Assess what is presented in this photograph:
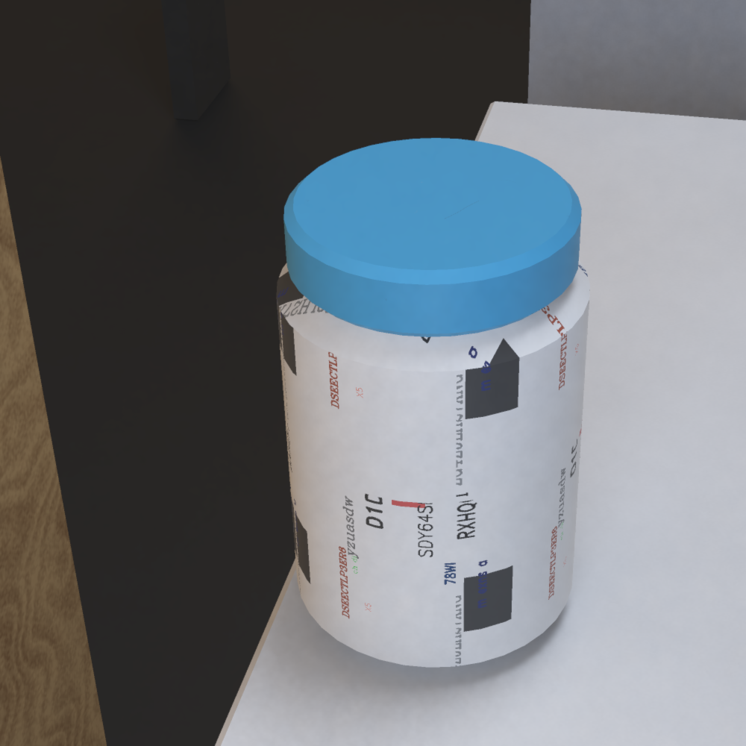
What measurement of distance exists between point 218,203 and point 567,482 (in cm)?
199.4

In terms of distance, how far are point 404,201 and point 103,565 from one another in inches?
53.87

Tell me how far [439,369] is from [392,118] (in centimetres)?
225.5

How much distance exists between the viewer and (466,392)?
0.989 ft

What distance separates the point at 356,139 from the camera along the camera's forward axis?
2.455 m

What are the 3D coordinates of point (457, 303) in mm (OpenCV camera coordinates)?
(16, -13, 293)

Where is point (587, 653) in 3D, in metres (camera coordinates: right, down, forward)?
(0.049, 0.064, 0.354)

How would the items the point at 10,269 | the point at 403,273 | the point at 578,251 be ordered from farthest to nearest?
1. the point at 10,269
2. the point at 578,251
3. the point at 403,273

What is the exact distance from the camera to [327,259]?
0.977ft

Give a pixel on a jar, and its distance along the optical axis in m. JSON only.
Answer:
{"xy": [433, 396], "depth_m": 0.302}

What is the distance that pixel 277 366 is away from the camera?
1.929 meters

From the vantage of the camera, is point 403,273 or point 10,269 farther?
point 10,269

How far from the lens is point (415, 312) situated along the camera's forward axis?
11.58 inches

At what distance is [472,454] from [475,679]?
0.212ft

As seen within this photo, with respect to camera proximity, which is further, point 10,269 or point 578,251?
point 10,269

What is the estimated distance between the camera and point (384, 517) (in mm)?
321

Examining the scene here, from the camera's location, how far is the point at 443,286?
0.291 meters

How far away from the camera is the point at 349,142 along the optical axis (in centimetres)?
244.9
